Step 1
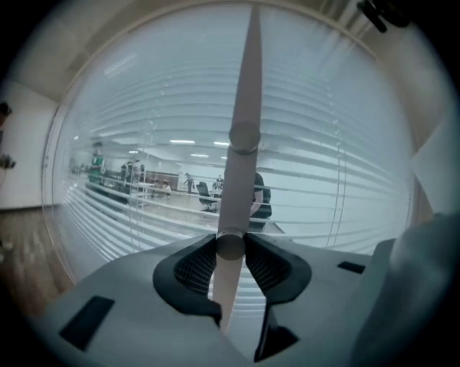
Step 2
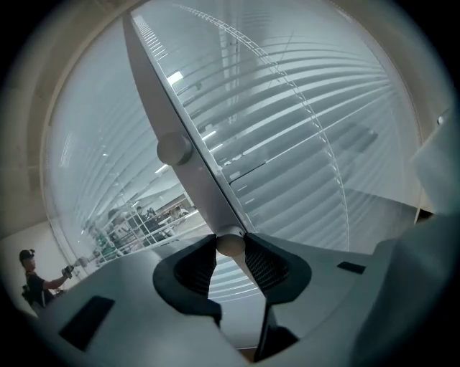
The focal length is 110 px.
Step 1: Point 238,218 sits 115 millimeters from the camera.
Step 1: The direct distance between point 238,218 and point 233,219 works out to 6 millimeters.
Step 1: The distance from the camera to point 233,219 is 116 millimeters.
